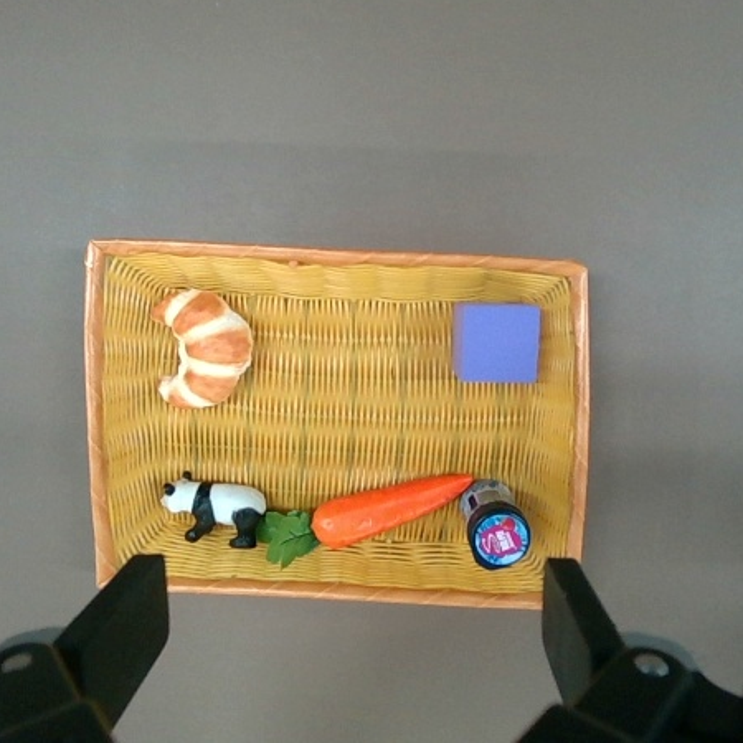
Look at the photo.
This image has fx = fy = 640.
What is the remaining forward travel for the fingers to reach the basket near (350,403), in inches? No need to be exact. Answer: 16 in
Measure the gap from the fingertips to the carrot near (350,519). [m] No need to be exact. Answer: 0.39 m
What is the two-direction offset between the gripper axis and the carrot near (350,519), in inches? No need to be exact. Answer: left by 1 in; down by 4 in
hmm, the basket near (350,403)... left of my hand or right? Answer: left
